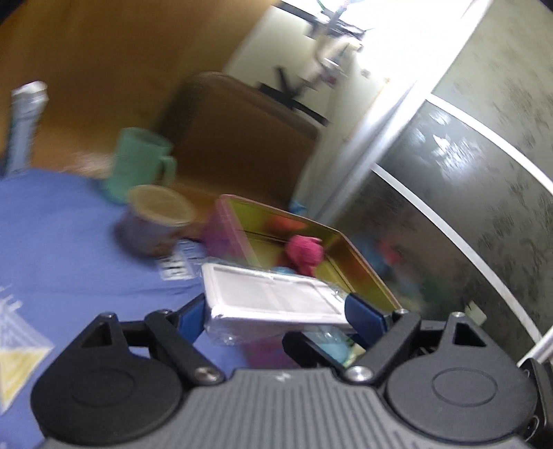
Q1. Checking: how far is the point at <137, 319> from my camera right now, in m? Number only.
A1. 0.203

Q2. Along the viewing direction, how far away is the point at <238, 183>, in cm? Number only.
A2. 52.6

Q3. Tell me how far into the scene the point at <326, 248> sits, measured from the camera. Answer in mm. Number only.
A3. 551

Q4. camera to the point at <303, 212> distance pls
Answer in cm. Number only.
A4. 72.2

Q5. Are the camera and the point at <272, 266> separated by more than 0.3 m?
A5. yes

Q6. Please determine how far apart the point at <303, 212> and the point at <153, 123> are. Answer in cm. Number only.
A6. 46.5

